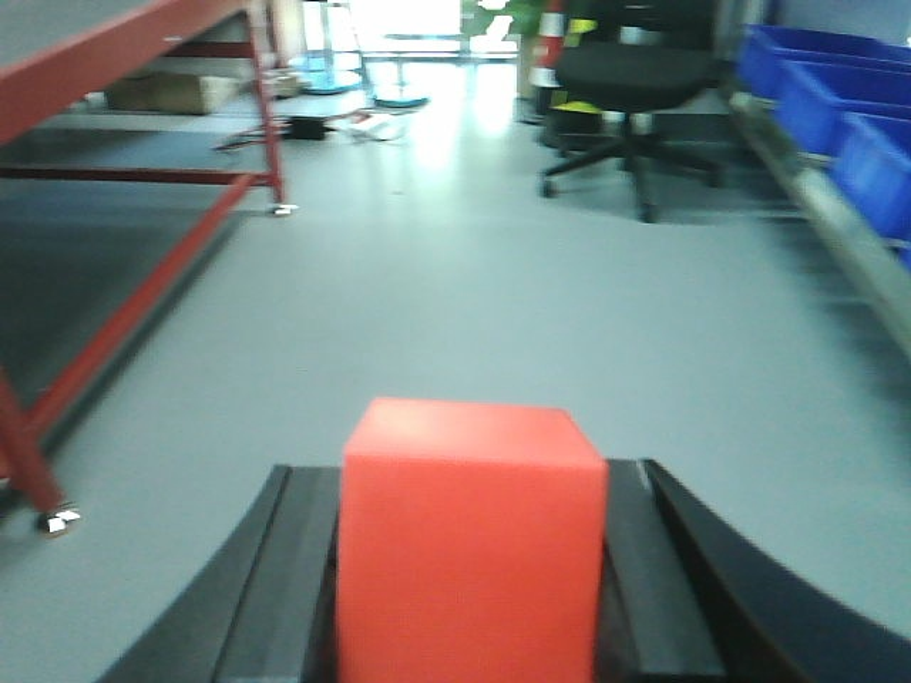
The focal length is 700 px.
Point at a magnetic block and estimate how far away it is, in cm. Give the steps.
Location: (476, 504)
Edges: (338, 539), (603, 553)
Apparent size = sqrt((603 - 338)**2 + (553 - 539)**2) = 265 px
True size ~ 3.3 cm
Distance from the camera = focal length * true size / apparent size = 700 * 3.3 / 265 = 8.7 cm
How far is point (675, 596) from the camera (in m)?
0.073
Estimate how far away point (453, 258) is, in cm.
218.8
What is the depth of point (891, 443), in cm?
142.6
